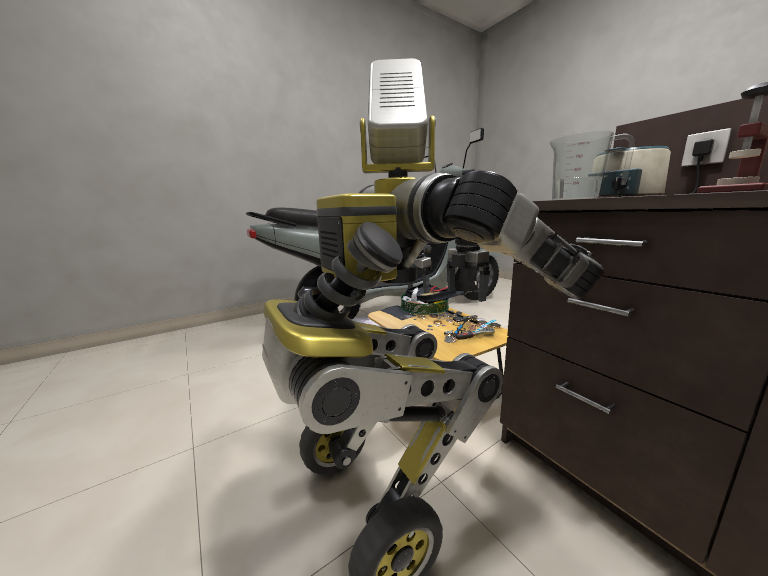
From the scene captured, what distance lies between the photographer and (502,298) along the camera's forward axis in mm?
2643

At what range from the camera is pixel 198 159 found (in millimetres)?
1988

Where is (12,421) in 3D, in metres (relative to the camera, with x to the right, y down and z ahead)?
(-1.502, 0.540, 1.192)

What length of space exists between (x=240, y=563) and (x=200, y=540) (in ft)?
0.443

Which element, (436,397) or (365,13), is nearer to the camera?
(436,397)

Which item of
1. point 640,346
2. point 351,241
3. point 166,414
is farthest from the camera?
point 166,414

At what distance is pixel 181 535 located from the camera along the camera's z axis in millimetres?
749

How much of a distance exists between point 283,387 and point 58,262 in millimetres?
2094

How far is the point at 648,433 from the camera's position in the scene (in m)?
0.633

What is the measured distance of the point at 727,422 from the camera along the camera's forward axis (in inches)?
20.77

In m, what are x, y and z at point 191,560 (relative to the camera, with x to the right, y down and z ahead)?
(-0.453, 0.642, 0.694)

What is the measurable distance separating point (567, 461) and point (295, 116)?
102.65 inches

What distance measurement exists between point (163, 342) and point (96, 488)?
118.9cm

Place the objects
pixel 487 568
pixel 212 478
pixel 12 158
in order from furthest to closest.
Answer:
pixel 12 158 → pixel 212 478 → pixel 487 568

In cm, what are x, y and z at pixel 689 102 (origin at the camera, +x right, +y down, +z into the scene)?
(207.3, -125.9, 200.1)

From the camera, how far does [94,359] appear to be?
1.699 metres

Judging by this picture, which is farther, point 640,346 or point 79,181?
point 79,181

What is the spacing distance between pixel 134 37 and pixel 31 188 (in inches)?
40.58

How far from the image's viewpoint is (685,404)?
0.573 metres

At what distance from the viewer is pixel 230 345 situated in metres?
1.834

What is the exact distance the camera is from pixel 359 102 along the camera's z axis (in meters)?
2.541

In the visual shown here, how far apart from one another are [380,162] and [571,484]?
103.4cm
